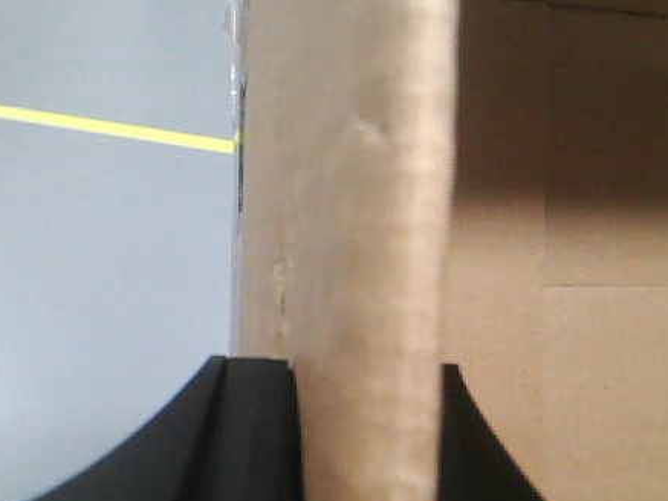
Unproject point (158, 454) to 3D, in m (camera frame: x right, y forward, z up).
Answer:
(-0.019, 0.084, -0.023)

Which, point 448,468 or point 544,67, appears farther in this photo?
point 544,67

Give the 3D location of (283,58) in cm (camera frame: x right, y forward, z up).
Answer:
(-1.0, 15.0, 3.8)

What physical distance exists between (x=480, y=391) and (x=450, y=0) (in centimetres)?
26.8

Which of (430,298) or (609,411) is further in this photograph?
(609,411)

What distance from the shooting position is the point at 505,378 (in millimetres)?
335

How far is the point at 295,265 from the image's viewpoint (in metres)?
0.123

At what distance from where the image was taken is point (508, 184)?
1.116ft

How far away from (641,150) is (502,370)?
0.124 metres

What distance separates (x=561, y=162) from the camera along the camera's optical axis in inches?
13.72

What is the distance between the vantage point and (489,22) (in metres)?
0.338

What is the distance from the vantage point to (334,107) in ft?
0.342

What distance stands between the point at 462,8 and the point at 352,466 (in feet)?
0.955

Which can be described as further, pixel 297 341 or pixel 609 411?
pixel 609 411

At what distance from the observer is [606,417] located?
34.4 centimetres

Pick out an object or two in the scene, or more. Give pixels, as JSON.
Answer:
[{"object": "smooth grey floor", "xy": [31, 295]}]

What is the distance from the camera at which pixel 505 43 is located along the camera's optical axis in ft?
1.120

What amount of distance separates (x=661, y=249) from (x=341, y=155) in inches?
11.77
